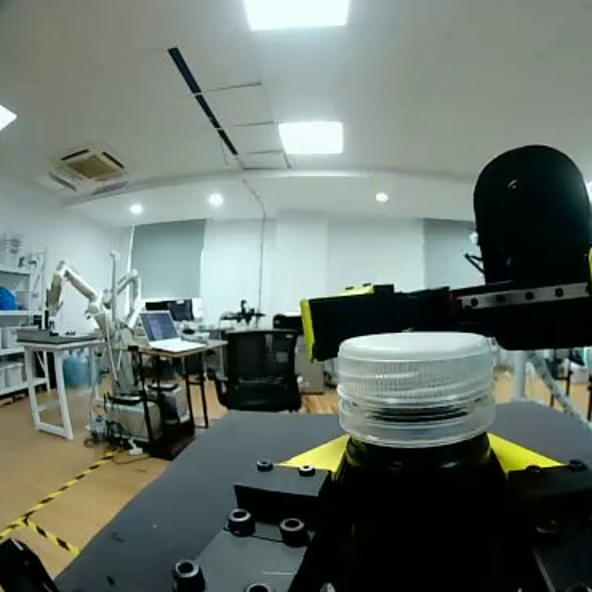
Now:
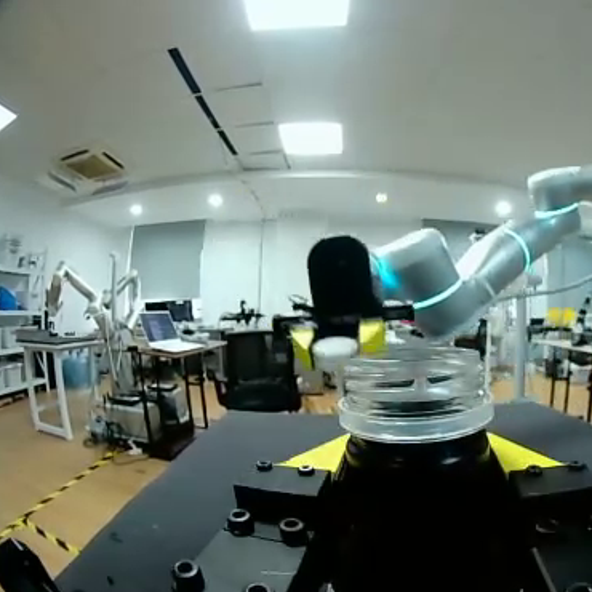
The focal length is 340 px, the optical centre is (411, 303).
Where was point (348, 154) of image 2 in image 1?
[348, 153]
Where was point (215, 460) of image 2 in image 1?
[216, 459]
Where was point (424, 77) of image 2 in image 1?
[424, 77]
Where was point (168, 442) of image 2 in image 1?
[169, 441]
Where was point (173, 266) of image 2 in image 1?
[173, 265]
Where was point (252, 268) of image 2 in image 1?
[252, 267]
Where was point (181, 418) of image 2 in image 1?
[182, 417]
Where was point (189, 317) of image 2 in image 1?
[190, 317]
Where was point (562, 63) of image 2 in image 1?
[562, 62]
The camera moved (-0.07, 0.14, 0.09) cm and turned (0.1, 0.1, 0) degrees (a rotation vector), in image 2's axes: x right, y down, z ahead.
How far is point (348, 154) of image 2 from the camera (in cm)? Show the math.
Match in image 1: (348, 153)
Lens distortion: too large to triangulate
Estimated depth ≈ 253.9 cm
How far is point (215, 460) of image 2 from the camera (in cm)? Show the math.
Match in image 1: (216, 459)
Lens distortion: too large to triangulate
Estimated depth ≈ 38.3 cm
